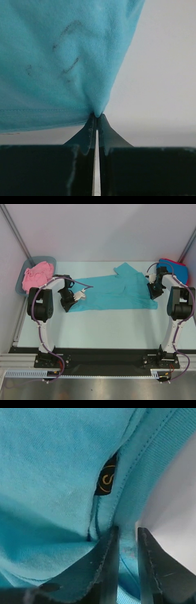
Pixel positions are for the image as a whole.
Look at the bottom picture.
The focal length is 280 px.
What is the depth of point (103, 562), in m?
0.099
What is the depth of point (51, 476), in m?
0.124
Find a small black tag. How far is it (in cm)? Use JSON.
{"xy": [106, 479], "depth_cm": 13.3}
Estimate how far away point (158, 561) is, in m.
0.098
